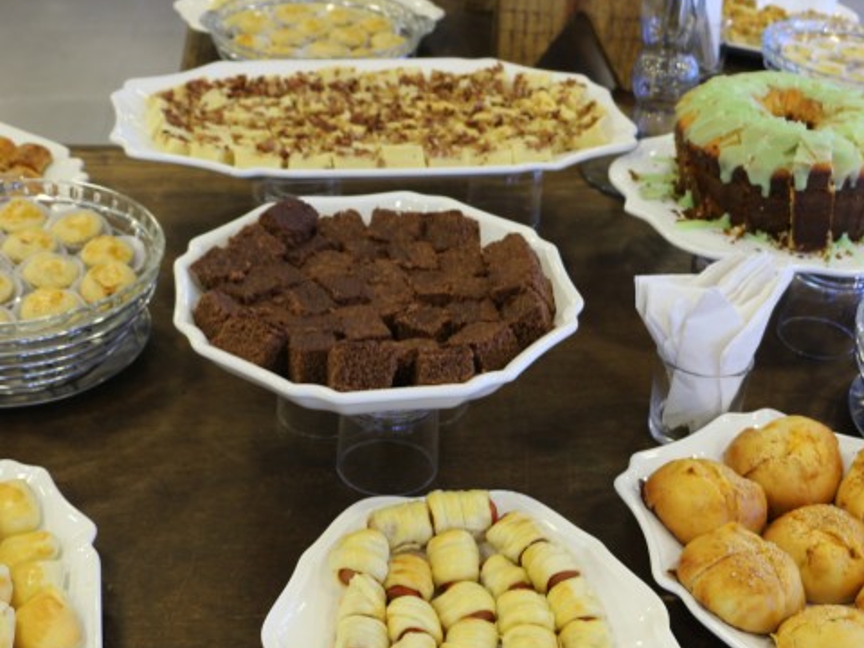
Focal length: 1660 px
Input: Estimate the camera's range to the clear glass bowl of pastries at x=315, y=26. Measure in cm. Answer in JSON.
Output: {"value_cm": 187.7}
